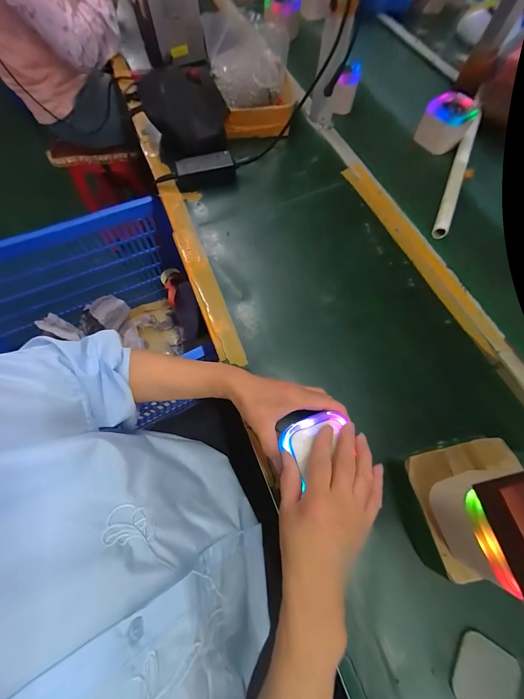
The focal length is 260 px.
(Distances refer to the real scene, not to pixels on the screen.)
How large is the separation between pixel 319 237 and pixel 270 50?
398 millimetres

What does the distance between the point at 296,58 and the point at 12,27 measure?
2.521 feet

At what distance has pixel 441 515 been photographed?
0.944 feet

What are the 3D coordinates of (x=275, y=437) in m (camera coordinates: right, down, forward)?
(0.017, 0.107, 0.314)

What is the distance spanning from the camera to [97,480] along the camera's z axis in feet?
0.712

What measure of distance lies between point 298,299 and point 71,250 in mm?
646

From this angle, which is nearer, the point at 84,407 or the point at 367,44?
the point at 84,407

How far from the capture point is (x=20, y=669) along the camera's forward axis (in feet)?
0.443

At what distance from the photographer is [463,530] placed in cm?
27.0

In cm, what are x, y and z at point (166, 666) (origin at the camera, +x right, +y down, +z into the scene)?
(-6.7, 22.1, 18.1)

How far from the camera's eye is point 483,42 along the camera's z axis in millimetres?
627

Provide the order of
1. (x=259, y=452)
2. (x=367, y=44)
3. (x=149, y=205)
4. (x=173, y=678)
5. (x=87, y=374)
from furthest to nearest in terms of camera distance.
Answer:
1. (x=367, y=44)
2. (x=149, y=205)
3. (x=259, y=452)
4. (x=87, y=374)
5. (x=173, y=678)

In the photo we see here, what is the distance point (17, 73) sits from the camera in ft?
2.486

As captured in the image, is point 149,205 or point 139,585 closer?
point 139,585

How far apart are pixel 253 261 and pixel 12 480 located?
413 millimetres

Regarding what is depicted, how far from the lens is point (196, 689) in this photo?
0.622 feet

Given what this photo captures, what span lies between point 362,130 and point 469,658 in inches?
38.73

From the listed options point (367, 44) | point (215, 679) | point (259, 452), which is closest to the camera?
point (215, 679)

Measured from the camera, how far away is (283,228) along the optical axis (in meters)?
0.497

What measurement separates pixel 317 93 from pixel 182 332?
2.289ft

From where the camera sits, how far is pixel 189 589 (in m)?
0.220

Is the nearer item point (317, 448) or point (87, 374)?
point (317, 448)

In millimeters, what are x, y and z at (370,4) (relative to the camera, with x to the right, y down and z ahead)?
(333, -1060, 798)
